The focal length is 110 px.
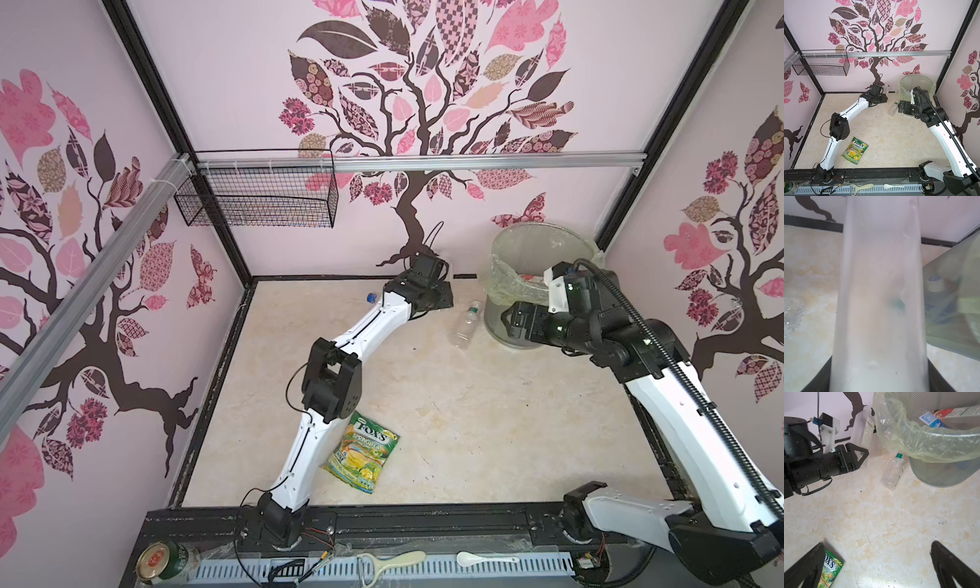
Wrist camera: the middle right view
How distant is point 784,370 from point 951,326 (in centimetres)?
28.2

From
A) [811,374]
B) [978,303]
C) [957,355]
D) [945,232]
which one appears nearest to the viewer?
[978,303]

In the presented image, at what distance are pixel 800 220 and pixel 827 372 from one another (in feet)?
0.980

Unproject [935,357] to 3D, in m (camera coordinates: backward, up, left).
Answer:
(-0.306, -0.158, -0.141)

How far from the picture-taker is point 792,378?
0.173 m

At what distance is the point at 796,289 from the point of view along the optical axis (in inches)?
7.68

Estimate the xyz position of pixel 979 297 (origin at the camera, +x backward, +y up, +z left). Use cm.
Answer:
(-14.1, -0.4, -12.0)

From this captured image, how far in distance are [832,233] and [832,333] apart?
0.207m

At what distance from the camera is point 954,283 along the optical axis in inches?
7.33

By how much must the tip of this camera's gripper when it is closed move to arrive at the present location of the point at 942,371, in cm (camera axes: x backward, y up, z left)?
(-21.2, -14.5, -16.4)

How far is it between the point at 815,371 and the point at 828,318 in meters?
0.082

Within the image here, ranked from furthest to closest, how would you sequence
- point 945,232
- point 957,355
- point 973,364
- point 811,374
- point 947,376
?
point 945,232
point 973,364
point 957,355
point 947,376
point 811,374

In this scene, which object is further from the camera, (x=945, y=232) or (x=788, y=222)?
(x=945, y=232)

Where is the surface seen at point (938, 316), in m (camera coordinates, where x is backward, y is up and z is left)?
(-0.218, -0.040, -0.109)

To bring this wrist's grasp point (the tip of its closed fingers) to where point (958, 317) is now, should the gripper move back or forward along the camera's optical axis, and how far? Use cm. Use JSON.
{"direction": "forward", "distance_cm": 8.9}

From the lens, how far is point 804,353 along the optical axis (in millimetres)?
185

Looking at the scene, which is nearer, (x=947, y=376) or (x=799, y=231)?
(x=799, y=231)

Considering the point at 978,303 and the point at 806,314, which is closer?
the point at 978,303

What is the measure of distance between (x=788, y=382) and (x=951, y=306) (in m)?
0.287

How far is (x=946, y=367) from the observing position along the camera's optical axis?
1.040 feet

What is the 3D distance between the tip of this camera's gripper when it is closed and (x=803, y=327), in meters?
0.165

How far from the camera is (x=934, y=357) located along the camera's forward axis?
0.306 m

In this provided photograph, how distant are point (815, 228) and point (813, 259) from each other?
7.5 centimetres

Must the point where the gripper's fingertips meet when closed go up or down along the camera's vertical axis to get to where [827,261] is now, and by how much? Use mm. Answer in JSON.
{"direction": "up", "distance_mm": 112}

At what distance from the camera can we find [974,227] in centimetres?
43.7

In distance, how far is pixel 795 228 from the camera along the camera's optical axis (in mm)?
212

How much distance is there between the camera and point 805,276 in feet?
0.673
